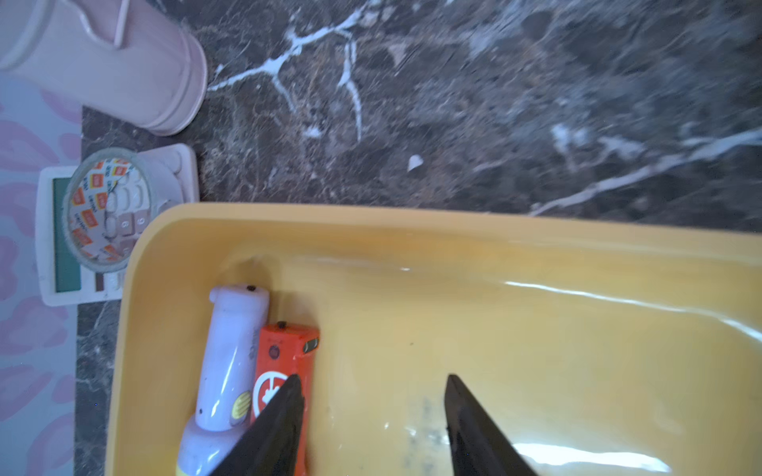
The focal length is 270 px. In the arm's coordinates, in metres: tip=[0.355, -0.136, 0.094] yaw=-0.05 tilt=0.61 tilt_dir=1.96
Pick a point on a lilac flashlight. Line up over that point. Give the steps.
Lilac flashlight: at (231, 357)
Where the gripper would land: (409, 329)
Error right in the picture: about -0.117 m
Error up in the picture: about -0.020 m
Picture right, in the arm's axes = (cos(yaw), sin(yaw)) = (cos(-0.05), sin(-0.05)) = (0.999, -0.050)
Picture up, in the arm's axes = (-sin(yaw), cos(yaw)) = (0.050, 0.999)
Move = error right * picture right + error up * picture up = -0.117 * (0.999, -0.050) + (-0.020) * (0.050, 0.999) = (-0.118, -0.014) m
New position = tip + move = (0.355, -0.136) + (-0.118, -0.014) = (0.237, -0.150) m
Length of the move = sqrt((-0.118)^2 + (-0.014)^2) = 0.119 m
Lined up already (within 0.02 m)? 0.119 >= 0.02, so no
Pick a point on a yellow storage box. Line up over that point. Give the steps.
Yellow storage box: at (453, 312)
Where the gripper would land: (409, 329)
Error right in the picture: about 0.027 m
Error up in the picture: about 0.011 m
Picture right, in the arm's axes = (cos(yaw), sin(yaw)) = (cos(-0.05), sin(-0.05)) = (0.999, -0.050)
Picture up, in the arm's axes = (-sin(yaw), cos(yaw)) = (0.050, 0.999)
Move = error right * picture right + error up * picture up = 0.027 * (0.999, -0.050) + 0.011 * (0.050, 0.999) = (0.028, 0.010) m
New position = tip + move = (0.355, -0.136) + (0.028, 0.010) = (0.383, -0.126) m
Length of the move = sqrt(0.028^2 + 0.010^2) = 0.030 m
Lined up already (within 0.02 m)? 0.030 >= 0.02, so no
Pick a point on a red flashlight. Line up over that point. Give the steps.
Red flashlight: at (284, 350)
Where the gripper would land: (409, 329)
Error right in the picture: about -0.077 m
Error up in the picture: about -0.012 m
Picture right, in the arm's axes = (cos(yaw), sin(yaw)) = (cos(-0.05), sin(-0.05)) = (0.999, -0.050)
Picture up, in the arm's axes = (-sin(yaw), cos(yaw)) = (0.050, 0.999)
Move = error right * picture right + error up * picture up = -0.077 * (0.999, -0.050) + (-0.012) * (0.050, 0.999) = (-0.078, -0.008) m
New position = tip + move = (0.355, -0.136) + (-0.078, -0.008) = (0.277, -0.144) m
Length of the move = sqrt((-0.078)^2 + (-0.008)^2) = 0.078 m
Lined up already (within 0.02 m)? 0.078 >= 0.02, so no
